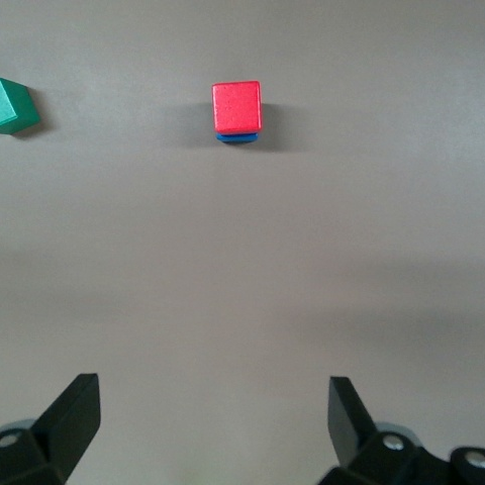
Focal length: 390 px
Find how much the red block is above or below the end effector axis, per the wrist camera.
up 18.0 centimetres

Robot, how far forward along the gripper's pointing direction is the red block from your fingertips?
approx. 26.5 centimetres

